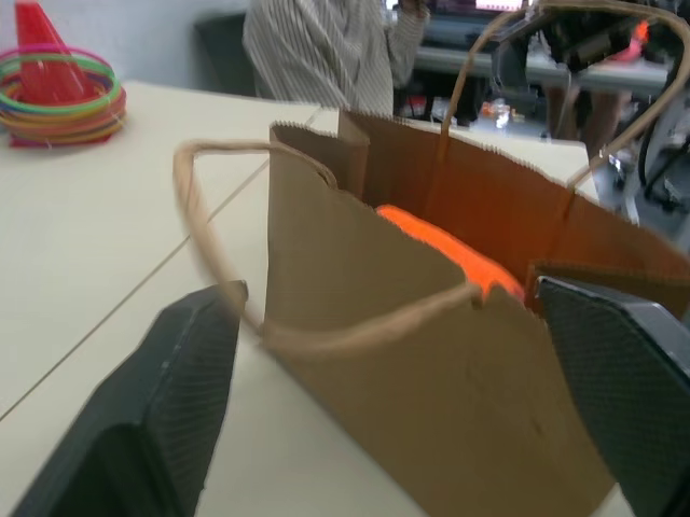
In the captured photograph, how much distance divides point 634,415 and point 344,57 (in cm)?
108.0

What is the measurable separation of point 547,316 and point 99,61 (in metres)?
0.749

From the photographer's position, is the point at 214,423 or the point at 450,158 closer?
the point at 214,423

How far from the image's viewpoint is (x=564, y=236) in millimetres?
254

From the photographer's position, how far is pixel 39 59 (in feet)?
1.954

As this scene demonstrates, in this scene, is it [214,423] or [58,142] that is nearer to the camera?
[214,423]

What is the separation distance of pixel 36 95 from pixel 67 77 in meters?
0.052

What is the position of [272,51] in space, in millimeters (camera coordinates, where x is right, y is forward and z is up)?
(-175, 1037, 513)

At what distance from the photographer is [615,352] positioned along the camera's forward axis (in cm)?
7.2

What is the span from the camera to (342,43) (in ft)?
3.293

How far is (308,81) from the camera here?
102.8 cm

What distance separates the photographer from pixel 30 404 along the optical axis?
0.913 ft

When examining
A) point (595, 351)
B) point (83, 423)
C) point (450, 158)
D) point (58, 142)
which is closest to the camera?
point (83, 423)

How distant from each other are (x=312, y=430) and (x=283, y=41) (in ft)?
3.198

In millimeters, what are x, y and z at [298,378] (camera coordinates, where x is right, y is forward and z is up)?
(-30, 283, -80)

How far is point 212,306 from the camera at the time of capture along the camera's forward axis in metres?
0.079

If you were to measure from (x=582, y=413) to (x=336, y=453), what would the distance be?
197mm

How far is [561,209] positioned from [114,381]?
257 mm

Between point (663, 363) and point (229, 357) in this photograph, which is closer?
point (663, 363)

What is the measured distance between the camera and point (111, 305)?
353 mm

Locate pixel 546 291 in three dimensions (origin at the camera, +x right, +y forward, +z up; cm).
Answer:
(4.6, 9.6, -0.7)

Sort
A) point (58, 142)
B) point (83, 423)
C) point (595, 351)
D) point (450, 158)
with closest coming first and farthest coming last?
1. point (83, 423)
2. point (595, 351)
3. point (450, 158)
4. point (58, 142)

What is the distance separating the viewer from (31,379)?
0.293 metres
